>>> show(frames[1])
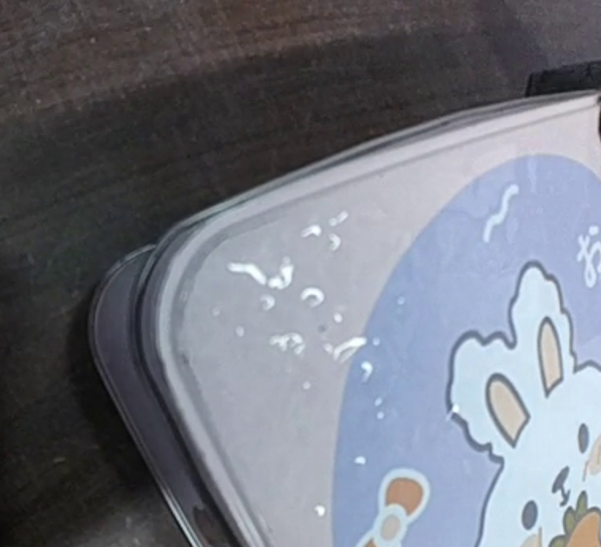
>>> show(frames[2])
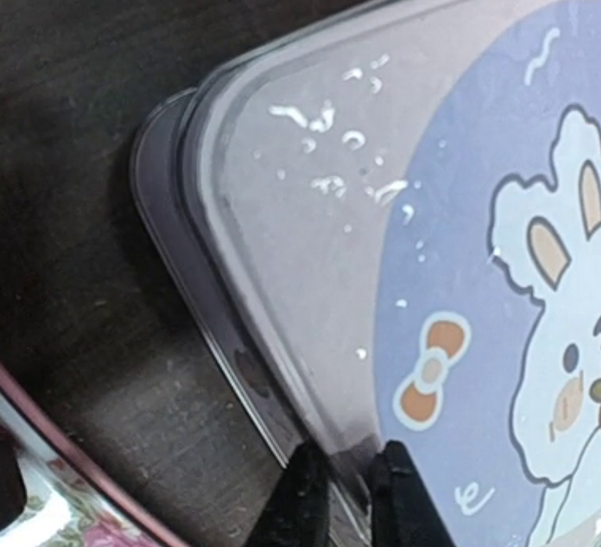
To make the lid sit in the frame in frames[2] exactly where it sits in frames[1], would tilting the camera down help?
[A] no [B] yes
A

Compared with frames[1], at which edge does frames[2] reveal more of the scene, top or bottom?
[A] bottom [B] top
A

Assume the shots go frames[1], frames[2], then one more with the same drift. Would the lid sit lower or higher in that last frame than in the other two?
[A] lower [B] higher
B

